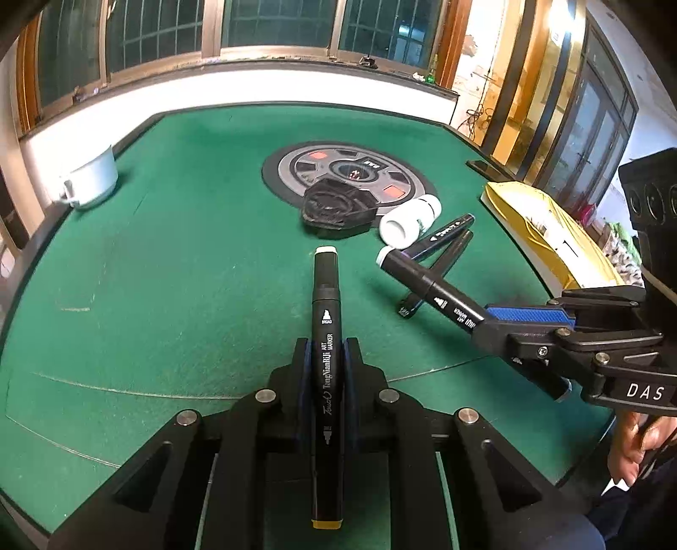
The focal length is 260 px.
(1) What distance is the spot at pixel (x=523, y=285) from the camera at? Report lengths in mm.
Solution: Approximately 224mm
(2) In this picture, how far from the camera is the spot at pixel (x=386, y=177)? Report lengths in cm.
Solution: Approximately 32.0cm
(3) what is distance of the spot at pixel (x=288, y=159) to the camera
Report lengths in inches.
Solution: Approximately 12.6in
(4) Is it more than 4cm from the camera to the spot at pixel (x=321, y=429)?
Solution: Yes
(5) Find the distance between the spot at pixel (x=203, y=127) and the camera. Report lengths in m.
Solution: Approximately 0.403m
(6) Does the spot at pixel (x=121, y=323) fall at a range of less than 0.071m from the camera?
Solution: No
